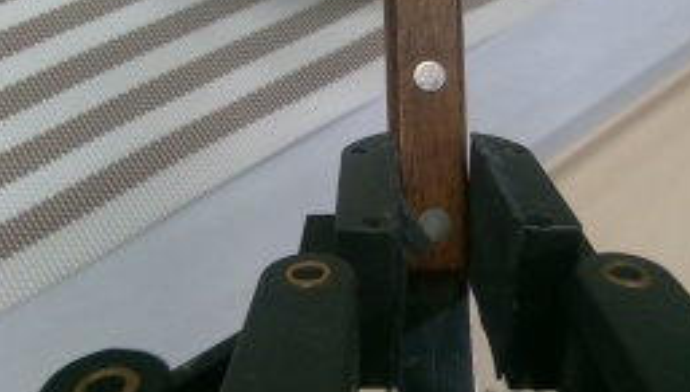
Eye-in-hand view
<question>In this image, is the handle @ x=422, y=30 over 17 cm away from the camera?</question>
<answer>no</answer>
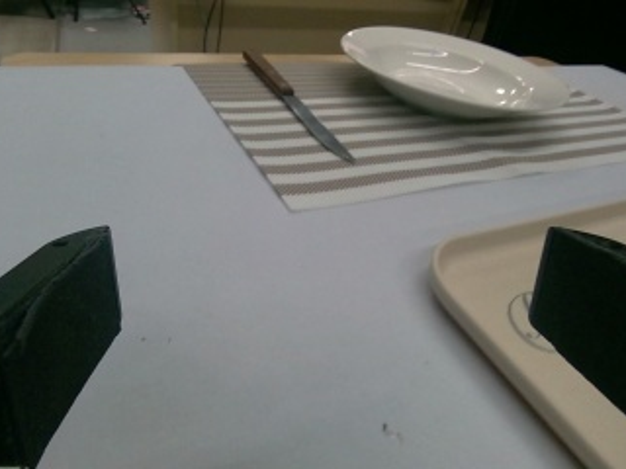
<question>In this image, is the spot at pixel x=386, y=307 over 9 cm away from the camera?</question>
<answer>yes</answer>
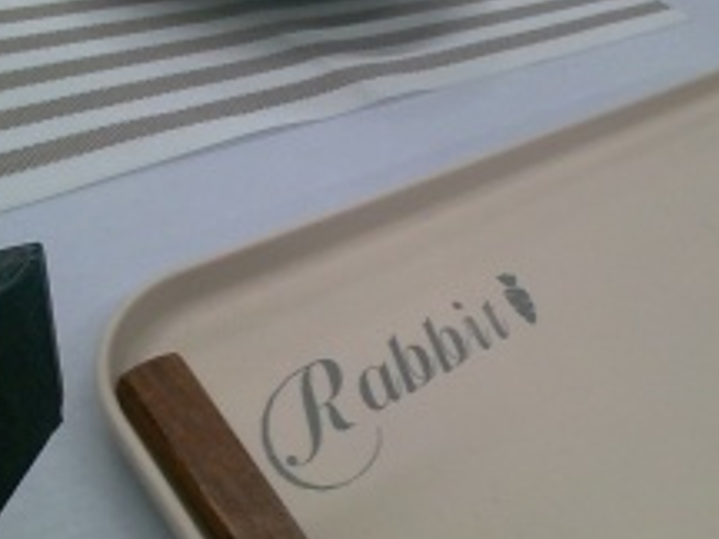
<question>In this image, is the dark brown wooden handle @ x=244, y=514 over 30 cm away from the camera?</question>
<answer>no</answer>
